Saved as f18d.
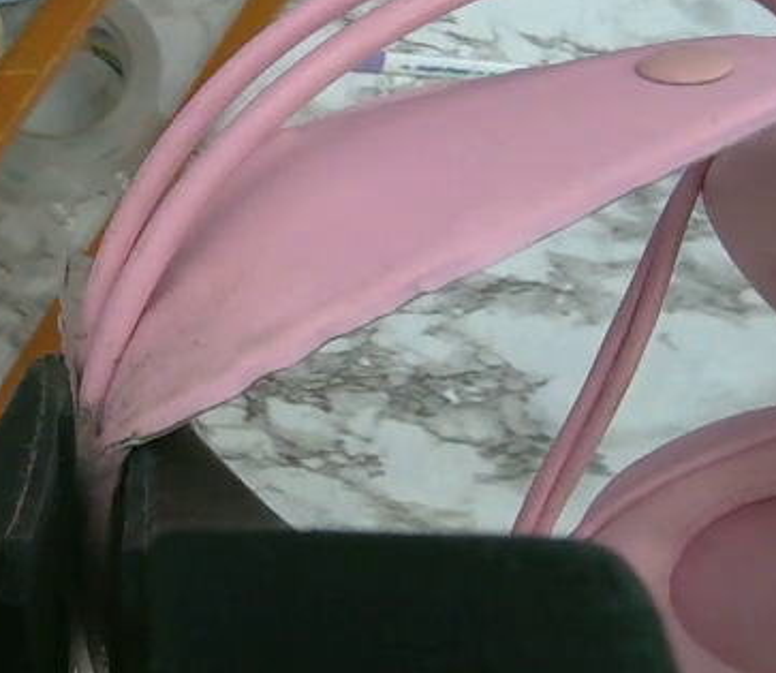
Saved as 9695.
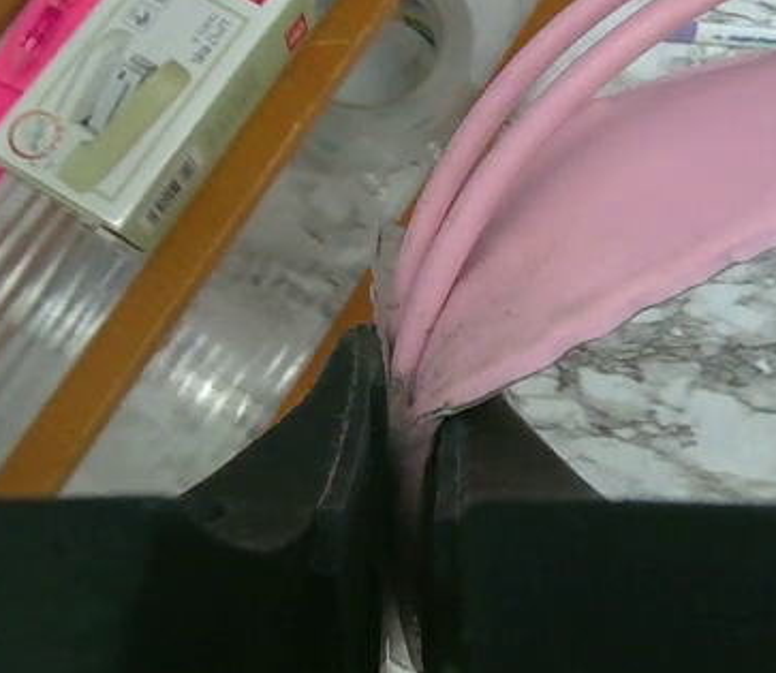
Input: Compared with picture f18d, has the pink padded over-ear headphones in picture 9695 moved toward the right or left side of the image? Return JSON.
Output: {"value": "right"}
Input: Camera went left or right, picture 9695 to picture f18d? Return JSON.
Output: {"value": "right"}
